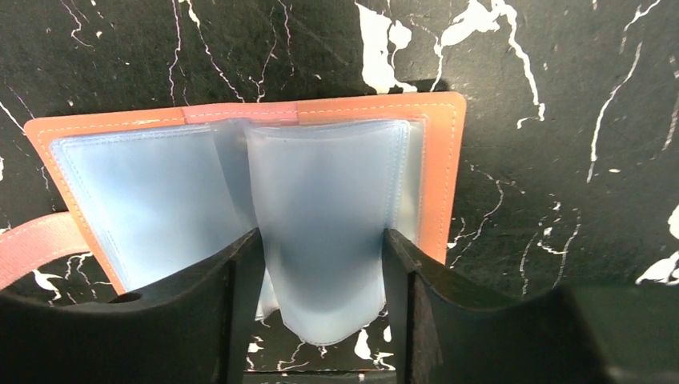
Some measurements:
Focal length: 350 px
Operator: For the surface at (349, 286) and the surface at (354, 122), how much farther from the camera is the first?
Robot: 2.3 centimetres
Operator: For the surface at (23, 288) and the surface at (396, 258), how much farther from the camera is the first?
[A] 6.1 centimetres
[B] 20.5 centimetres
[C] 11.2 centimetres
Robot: A
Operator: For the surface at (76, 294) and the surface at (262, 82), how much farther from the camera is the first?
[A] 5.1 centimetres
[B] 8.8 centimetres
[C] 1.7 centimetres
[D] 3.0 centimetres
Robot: A
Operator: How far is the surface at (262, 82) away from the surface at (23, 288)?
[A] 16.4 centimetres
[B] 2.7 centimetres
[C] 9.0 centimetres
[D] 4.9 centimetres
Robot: A
